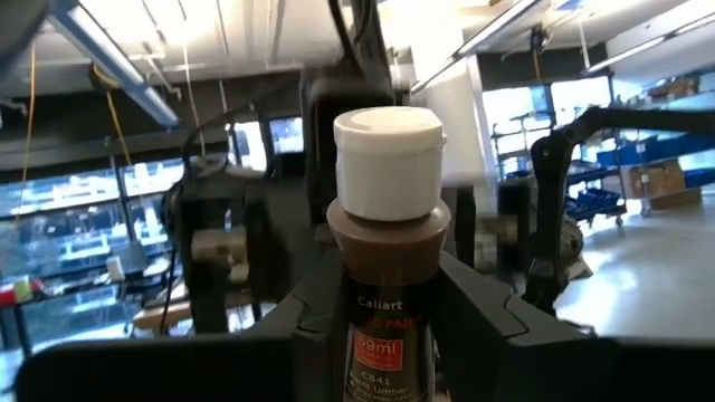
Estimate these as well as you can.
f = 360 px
Prompt: In terms of distance from the camera, does the spot at (617, 55) exceed the shoulder near (389, 248)? True or false?
Response: true

Prompt: In terms of distance from the camera, does the white cap near (389, 168) exceed the spot at (115, 168)? True or false?
Response: false

Prompt: In terms of distance from the camera, does the spot at (465, 96) exceed the spot at (82, 295)? True or false?
Response: true

Prompt: In terms of distance from the camera, does the spot at (615, 247) exceed the spot at (599, 305)? True or false?
Response: true

Prompt: Checking: how far is the spot at (141, 327) from my camera right now?
Response: 1.63 m

